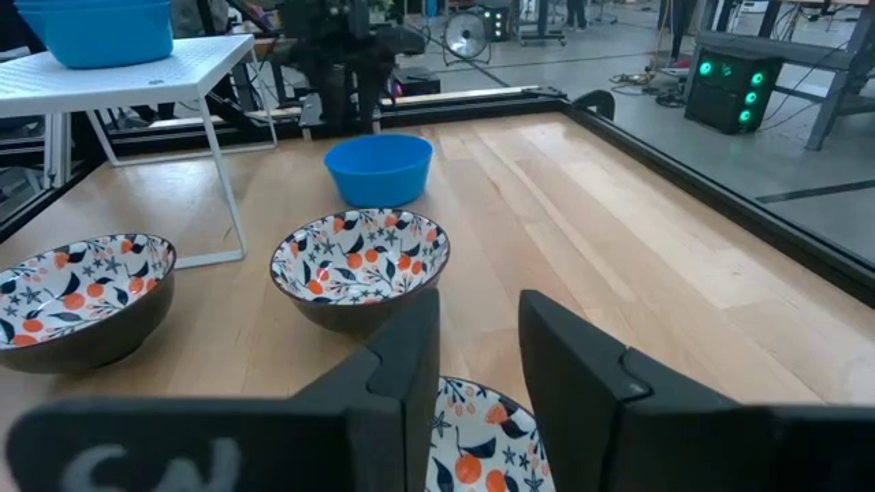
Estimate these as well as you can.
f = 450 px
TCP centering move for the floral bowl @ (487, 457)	right 11 mm and down 98 mm
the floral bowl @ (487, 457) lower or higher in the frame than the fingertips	lower
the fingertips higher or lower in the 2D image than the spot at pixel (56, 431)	higher
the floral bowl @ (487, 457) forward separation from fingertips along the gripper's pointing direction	53 mm
